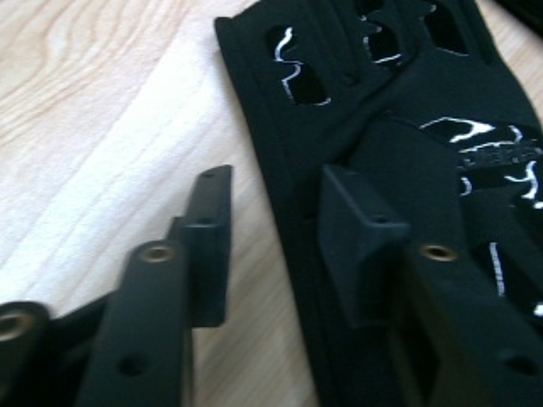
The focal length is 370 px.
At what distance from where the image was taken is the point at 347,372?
0.090 m

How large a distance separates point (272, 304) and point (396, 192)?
4.8 centimetres

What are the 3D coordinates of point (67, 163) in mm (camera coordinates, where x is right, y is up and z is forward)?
(-62, 12, 109)

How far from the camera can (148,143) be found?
0.375 feet

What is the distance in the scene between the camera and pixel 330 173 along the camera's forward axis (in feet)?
0.317

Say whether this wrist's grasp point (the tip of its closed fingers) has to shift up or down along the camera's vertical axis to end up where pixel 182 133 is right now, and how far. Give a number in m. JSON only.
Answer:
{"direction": "up", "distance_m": 0.025}

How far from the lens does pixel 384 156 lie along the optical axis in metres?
0.110

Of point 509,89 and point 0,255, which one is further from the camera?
point 509,89

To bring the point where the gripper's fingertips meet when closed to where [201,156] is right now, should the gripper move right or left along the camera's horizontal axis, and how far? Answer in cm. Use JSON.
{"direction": "left", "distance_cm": 2.6}

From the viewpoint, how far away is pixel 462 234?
10.4 centimetres

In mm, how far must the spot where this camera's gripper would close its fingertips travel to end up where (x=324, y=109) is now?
33

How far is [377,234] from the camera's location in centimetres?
7.4

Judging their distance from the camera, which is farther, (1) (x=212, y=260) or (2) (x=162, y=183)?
(2) (x=162, y=183)

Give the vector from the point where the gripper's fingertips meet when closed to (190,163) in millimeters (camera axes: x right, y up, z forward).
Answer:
(-29, 15, 3)

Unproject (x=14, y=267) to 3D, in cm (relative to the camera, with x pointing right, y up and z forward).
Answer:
(-7.2, -1.8, 9.8)

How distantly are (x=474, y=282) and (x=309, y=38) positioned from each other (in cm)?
9.1

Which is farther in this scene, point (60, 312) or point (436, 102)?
point (436, 102)

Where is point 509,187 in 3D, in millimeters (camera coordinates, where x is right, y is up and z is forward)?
(69, 5, 110)

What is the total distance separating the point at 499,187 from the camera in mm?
110

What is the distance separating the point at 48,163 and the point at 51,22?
0.173 ft

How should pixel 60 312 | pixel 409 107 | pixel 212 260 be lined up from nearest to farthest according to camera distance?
1. pixel 212 260
2. pixel 60 312
3. pixel 409 107

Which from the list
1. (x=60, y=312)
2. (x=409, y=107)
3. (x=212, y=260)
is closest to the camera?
(x=212, y=260)

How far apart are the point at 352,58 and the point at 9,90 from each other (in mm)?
111

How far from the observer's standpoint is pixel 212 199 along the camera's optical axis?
0.273 ft

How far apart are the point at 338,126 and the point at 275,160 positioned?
0.021 metres

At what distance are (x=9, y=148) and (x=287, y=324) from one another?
0.324 ft

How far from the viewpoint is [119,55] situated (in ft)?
0.400
